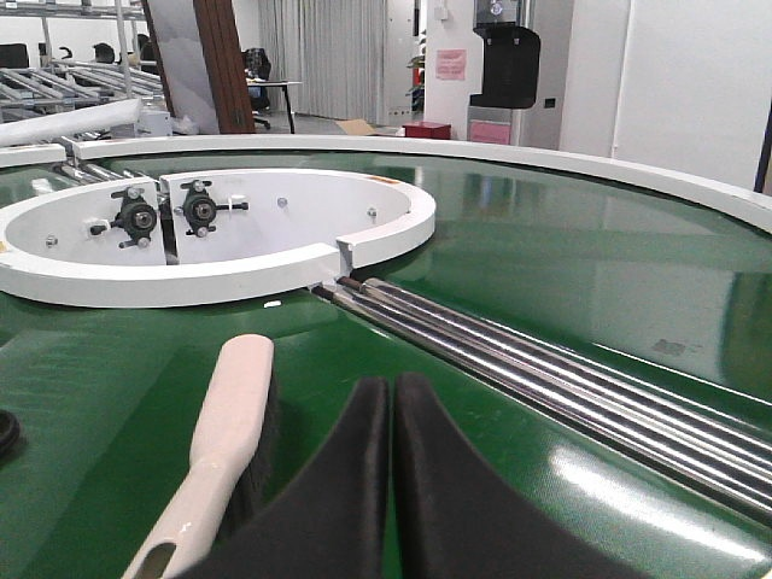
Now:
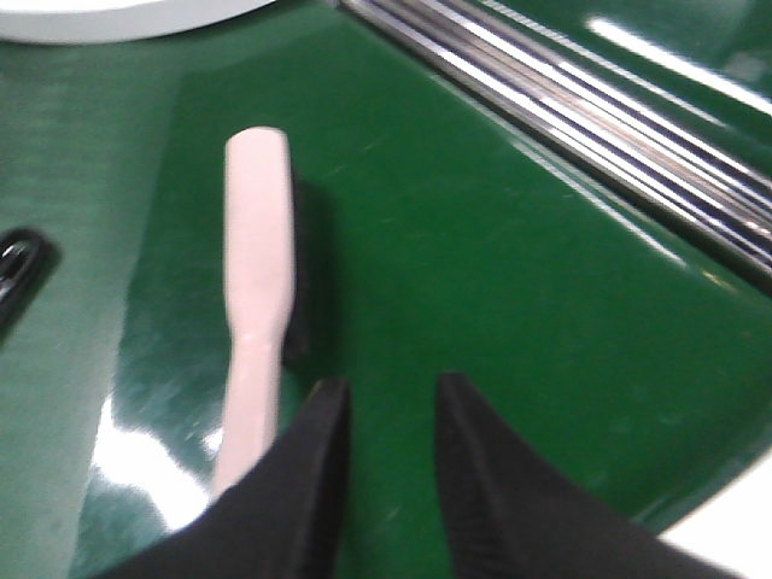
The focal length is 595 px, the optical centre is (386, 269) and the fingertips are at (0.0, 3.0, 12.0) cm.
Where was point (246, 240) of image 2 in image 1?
[223, 400]
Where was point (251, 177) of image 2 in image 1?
[239, 363]
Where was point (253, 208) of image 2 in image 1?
[236, 380]
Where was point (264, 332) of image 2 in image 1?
[223, 457]
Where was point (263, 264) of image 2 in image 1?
[234, 414]
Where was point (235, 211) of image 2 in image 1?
[218, 383]
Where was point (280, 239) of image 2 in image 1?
[254, 401]
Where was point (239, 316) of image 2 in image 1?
[201, 447]
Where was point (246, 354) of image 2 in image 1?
[201, 470]
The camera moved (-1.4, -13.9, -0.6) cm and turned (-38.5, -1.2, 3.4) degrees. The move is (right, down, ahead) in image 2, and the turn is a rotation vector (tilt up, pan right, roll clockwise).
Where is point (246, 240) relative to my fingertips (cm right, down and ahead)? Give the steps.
Match in image 1: (223, 400)
Lens distortion: small
Corrected for the turn = (223, 400) rotated by (38.5, 1.2, -3.4) degrees = (220, -11)
Parallax in y = -11 − 240 = -251 px
Pixels from centre = -11 − 269 = -280 px
Depth = (focal length × move down − pixels from centre × move ahead) / parallax = (595 × (-13.9) − (-280) × (-0.6)) / (-251) = (-8270.5 − 168) / (-251) = -8438.5 / (-251) = 33.6 cm
Right of the camera = (x − centre x) × depth / focal length = (246 − 386) × 33.6 / 595 = -7.9 cm
Down from the camera = (y − centre y) × depth / focal length = (240 − 269) × 33.6 / 595 = -1.6 cm
Offset = (right, down, depth) − fingertips = (-7.9, -1.6, 33.6) − (0.0, 3.0, 12.0) = (-7.9, -4.6, 21.6) cm
Would closing now pinch that exact spot? no
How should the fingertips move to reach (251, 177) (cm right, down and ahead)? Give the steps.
Match in image 1: (239, 363)
Lens distortion: small
Corrected for the turn = (239, 363) rotated by (38.5, 1.2, -3.4) degrees = (228, -57)
Parallax in y = -57 − 177 = -234 px
Pixels from centre = -57 − 269 = -326 px
Depth = (focal length × move down − pixels from centre × move ahead) / parallax = (595 × (-13.9) − (-326) × (-0.6)) / (-234) = (-8270.5 − 195.6) / (-234) = -8466.1 / (-234) = 36.2 cm
Right of the camera = (x − centre x) × depth / focal length = (251 − 386) × 36.2 / 595 = -8.2 cm
Down from the camera = (y − centre y) × depth / focal length = (177 − 269) × 36.2 / 595 = -5.6 cm
Offset = (right, down, depth) − fingertips = (-8.2, -5.6, 36.2) − (0.0, 3.0, 12.0) = (-8.2, -8.6, 24.2) cm
Would closing now pinch that exact spot? no
